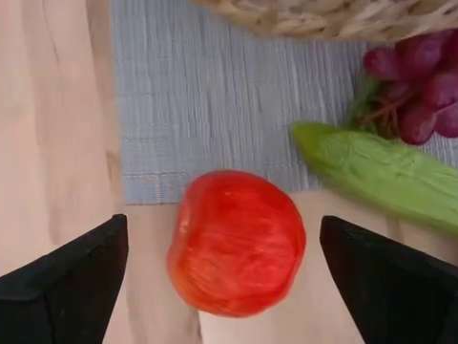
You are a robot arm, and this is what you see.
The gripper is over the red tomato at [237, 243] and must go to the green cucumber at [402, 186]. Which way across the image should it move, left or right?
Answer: Right.
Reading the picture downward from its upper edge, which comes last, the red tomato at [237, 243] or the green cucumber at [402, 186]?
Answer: The red tomato.
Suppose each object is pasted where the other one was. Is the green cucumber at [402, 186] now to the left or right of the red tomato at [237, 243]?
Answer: Left.
